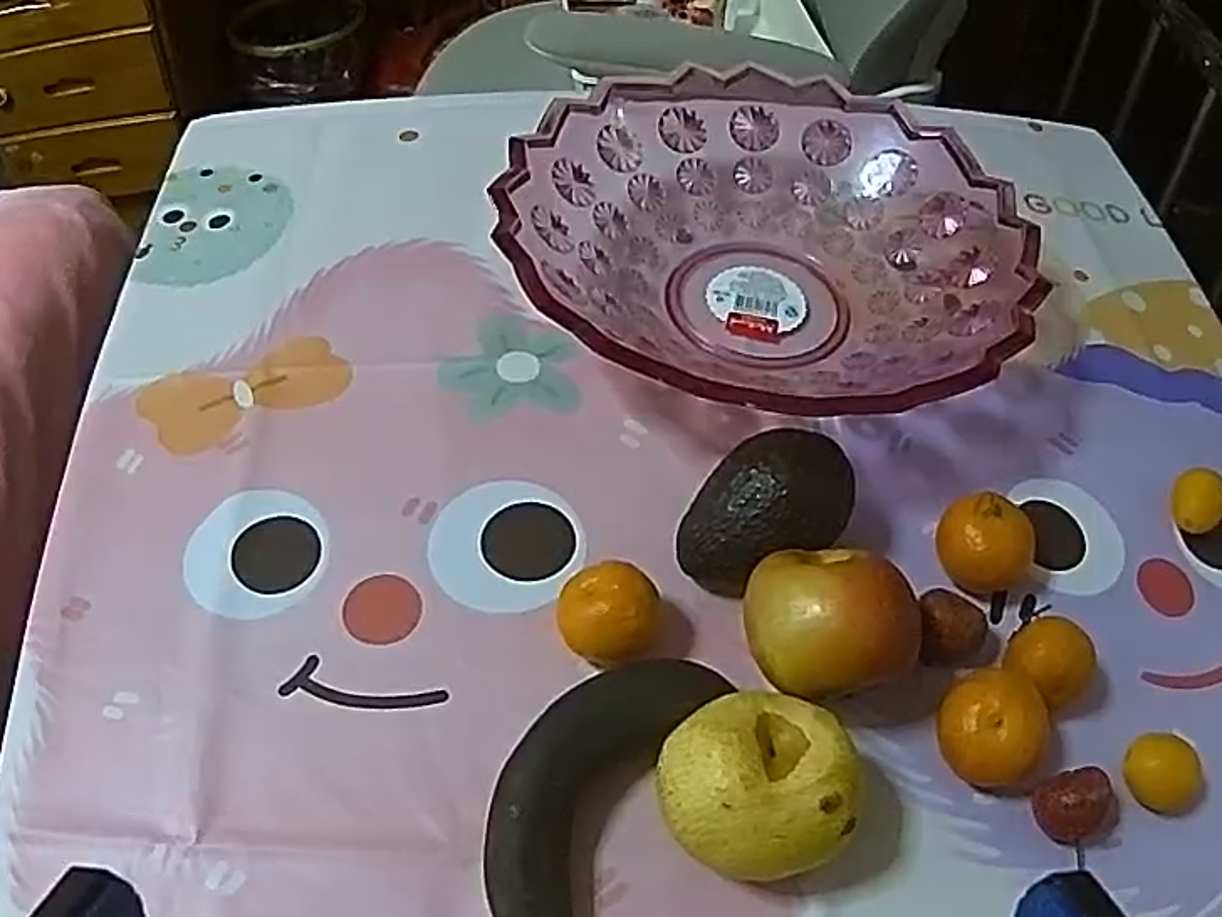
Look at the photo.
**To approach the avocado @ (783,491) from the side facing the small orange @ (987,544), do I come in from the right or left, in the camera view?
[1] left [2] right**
2

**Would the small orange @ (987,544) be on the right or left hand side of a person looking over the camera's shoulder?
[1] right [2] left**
1

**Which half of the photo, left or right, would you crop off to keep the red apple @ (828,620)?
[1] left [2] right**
1

